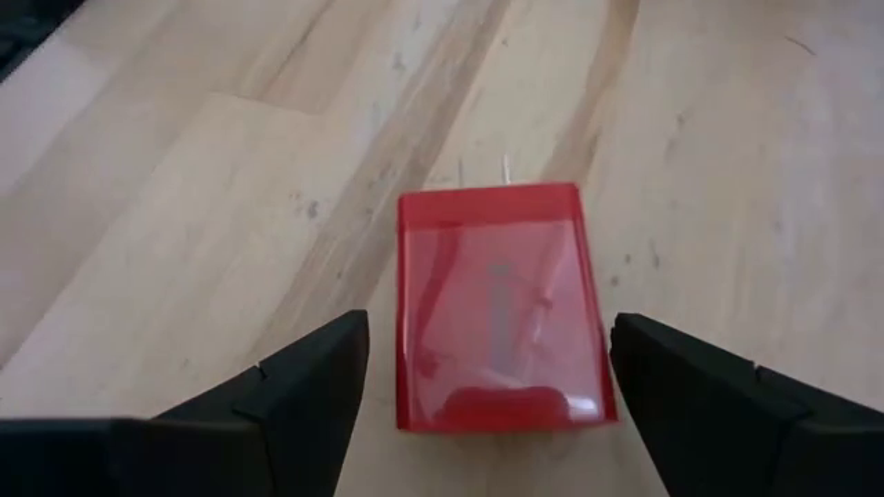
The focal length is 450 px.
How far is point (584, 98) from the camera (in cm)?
14.6
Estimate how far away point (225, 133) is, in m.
0.153
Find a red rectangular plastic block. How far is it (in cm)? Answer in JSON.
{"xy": [502, 352], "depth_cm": 8.9}
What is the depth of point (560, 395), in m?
0.085
